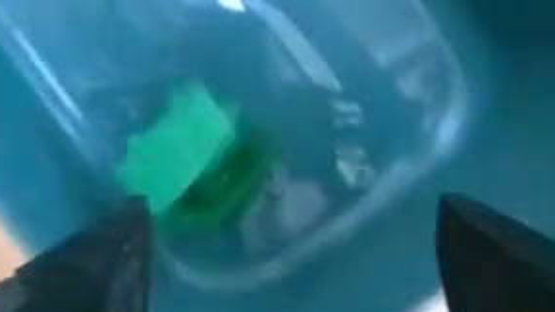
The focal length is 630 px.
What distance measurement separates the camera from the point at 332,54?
195 mm

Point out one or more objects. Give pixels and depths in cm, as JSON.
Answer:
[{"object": "green block", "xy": [187, 160], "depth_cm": 19.4}]

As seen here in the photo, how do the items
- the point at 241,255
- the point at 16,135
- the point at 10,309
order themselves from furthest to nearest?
the point at 241,255 → the point at 16,135 → the point at 10,309

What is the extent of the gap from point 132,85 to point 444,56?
0.318ft

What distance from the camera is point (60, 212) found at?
0.155 metres

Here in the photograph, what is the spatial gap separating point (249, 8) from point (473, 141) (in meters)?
0.079

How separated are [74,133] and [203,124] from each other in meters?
0.040

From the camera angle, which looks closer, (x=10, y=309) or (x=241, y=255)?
(x=10, y=309)

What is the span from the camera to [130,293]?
9.2 centimetres

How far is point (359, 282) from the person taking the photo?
17.6 centimetres

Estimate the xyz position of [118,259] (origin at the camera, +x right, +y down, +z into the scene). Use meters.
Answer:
(-0.022, 0.014, 0.085)

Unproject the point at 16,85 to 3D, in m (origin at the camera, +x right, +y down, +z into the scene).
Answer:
(-0.075, -0.020, 0.173)

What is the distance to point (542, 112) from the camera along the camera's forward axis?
0.178m

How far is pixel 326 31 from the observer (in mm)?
193

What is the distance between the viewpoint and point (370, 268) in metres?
0.176

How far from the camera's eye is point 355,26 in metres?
0.193

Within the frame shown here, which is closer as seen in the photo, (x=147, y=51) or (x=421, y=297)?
(x=421, y=297)

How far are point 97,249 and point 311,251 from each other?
119mm
